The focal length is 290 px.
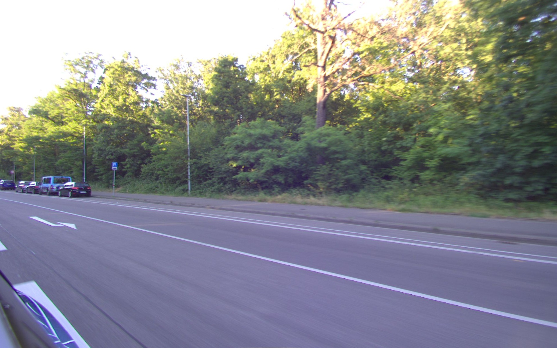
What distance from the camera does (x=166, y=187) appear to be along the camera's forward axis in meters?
30.0

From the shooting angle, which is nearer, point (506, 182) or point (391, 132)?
point (506, 182)

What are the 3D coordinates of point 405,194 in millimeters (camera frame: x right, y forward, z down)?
(6814, 15014, 1061)

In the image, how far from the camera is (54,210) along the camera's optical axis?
15.2 meters

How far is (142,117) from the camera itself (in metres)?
36.8

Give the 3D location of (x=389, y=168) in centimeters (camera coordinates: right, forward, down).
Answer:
(866, 2168, -34)

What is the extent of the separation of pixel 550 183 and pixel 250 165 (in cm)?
1735

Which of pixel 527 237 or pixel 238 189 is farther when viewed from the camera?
pixel 238 189

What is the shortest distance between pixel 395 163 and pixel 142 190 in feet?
80.7

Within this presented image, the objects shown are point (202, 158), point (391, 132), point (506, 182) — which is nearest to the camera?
point (506, 182)

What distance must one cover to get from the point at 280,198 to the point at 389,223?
8.76 meters

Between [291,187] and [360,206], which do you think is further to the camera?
[291,187]

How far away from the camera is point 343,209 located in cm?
1439

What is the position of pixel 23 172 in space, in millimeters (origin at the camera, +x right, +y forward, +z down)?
(-56537, 65217, -162)

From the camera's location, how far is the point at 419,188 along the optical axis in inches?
600

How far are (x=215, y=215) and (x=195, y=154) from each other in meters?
14.0

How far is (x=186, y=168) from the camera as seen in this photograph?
1072 inches

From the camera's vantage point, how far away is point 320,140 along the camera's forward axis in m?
18.2

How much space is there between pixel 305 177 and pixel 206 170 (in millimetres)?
9198

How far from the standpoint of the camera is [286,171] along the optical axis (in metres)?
20.5

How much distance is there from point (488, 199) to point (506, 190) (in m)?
0.79

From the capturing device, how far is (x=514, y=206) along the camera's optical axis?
12.4 meters

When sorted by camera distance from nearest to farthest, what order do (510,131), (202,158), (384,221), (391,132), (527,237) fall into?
1. (527,237)
2. (384,221)
3. (510,131)
4. (391,132)
5. (202,158)
